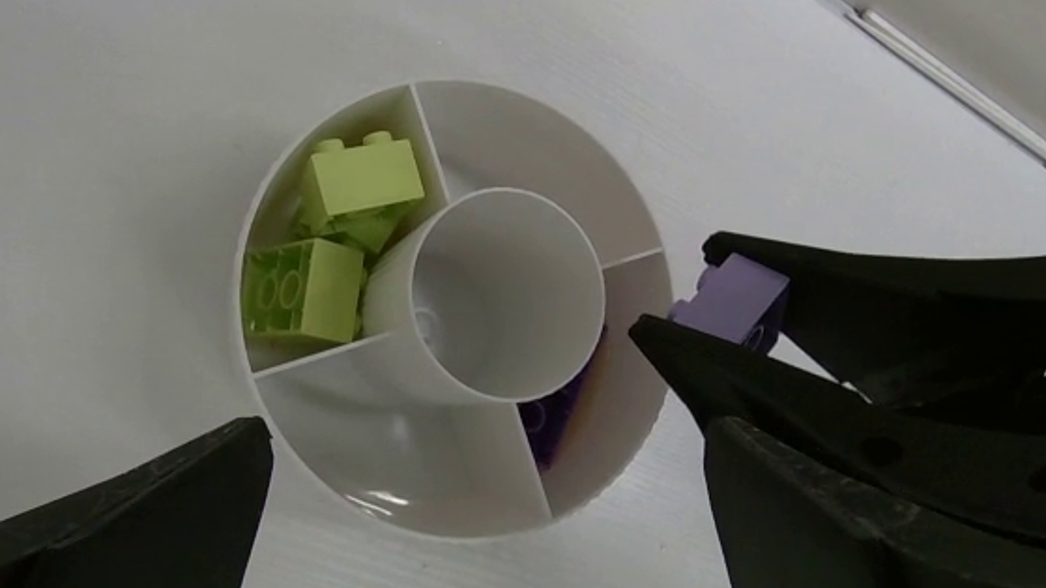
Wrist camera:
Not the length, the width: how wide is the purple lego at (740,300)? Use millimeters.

26 millimeters

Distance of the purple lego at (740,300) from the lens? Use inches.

8.2 inches

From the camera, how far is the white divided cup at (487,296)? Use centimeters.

28.8 centimeters

